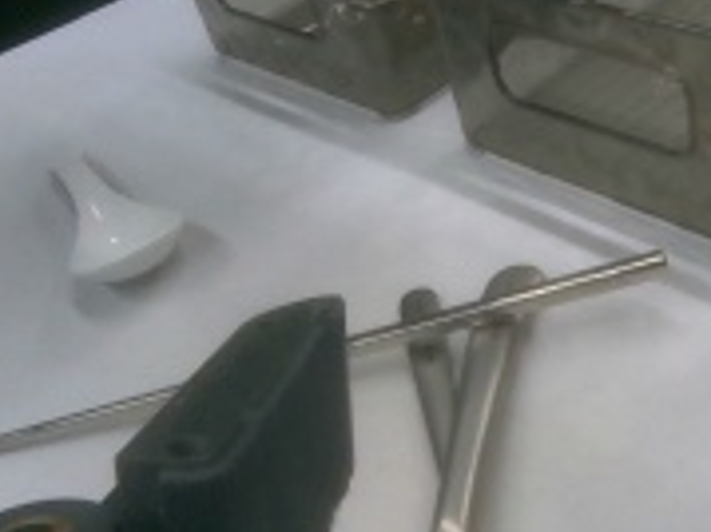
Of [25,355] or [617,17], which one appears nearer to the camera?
[617,17]

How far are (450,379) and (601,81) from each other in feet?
0.374

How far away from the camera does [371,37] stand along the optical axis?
36.1 centimetres

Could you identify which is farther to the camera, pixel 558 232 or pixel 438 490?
pixel 558 232

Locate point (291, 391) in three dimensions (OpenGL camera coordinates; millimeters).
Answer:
(-6, -12, -84)

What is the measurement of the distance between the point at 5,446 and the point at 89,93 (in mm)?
241

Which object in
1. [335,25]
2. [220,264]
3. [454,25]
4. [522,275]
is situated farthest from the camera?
[335,25]

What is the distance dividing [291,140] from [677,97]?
0.605 ft

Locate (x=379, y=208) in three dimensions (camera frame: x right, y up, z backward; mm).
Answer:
(11, 22, -337)

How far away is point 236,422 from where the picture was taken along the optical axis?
0.077 metres

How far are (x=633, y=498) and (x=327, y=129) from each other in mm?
234

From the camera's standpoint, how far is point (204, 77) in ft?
1.522

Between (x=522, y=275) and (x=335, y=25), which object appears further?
(x=335, y=25)

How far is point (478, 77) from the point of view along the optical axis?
31.6cm

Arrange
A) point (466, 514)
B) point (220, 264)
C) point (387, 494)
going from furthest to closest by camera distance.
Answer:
point (220, 264), point (387, 494), point (466, 514)

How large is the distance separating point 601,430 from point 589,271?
56 millimetres

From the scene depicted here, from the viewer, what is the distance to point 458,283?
11.43 inches

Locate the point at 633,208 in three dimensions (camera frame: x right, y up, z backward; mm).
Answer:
(96, 20, -288)

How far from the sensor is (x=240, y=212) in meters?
0.360

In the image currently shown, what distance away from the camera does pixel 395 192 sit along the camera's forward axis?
1.121 ft

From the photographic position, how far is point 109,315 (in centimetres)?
33.2

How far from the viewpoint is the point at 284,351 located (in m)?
0.089

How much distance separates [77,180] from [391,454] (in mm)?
207
